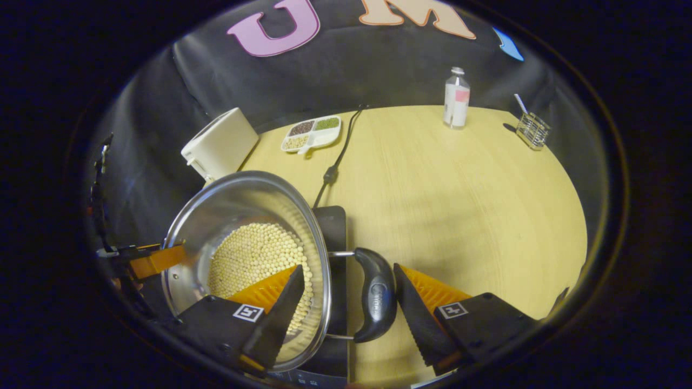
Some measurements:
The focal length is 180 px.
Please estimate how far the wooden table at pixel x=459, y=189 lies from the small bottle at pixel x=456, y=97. 25.9 centimetres
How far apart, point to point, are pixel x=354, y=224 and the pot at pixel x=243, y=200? 17.3 centimetres
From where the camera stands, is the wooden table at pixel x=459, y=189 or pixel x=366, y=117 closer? the wooden table at pixel x=459, y=189
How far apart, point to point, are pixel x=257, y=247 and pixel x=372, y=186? 22.4 centimetres
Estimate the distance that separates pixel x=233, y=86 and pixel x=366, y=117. 49.7 centimetres
